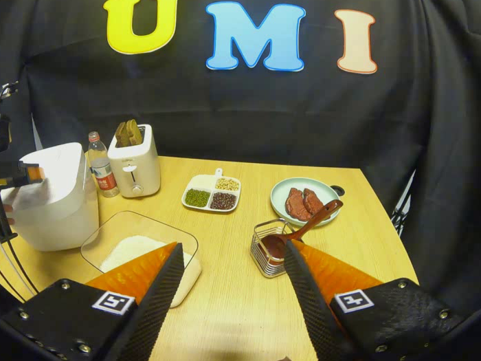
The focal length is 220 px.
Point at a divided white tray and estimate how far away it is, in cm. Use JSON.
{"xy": [202, 183], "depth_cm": 65.9}
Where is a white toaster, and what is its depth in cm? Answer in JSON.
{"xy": [132, 159], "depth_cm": 53.5}
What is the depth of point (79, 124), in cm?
79.0
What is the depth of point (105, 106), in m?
0.77
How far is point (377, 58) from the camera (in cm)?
63.3
